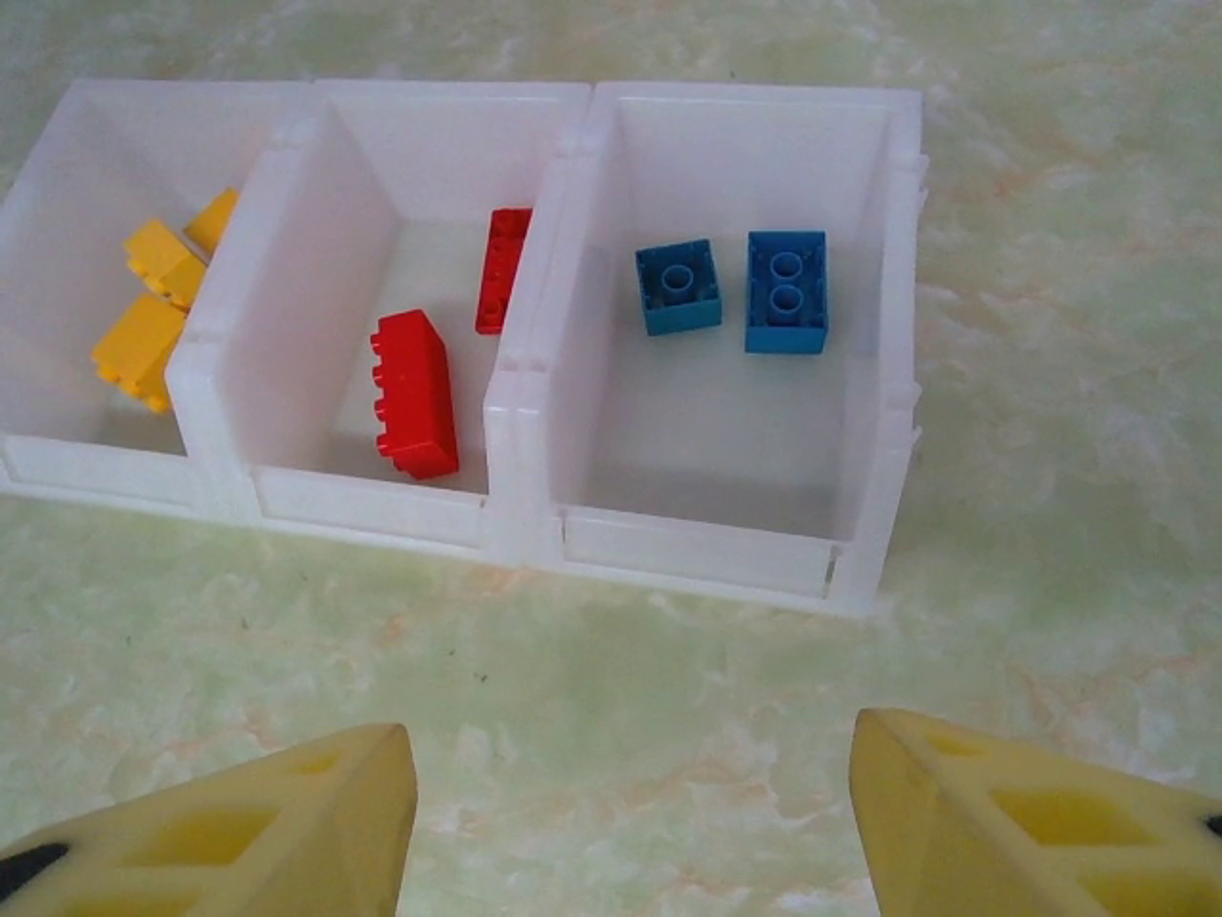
**Question:** If an object sitting exactly at the photo's centre swapped places with the yellow brick seen at <163, 262>, which way would the yellow brick seen at <163, 262> move, right or left?
**Answer:** Right.

**Question:** Which side border of the image, right or left, has less space between it and the yellow brick seen at <163, 262>?
**Answer:** Left.

**Question:** Would moving the blue brick seen at <787, 262> rightward in the camera view bring it horizontally closer to the red lego seen at <506, 230>?
**Answer:** No.

**Question:** To increase the gap between the blue brick seen at <787, 262> and the red lego seen at <506, 230> by moving only the blue brick seen at <787, 262>, do I sweep it right or left in the image?
**Answer:** Right.

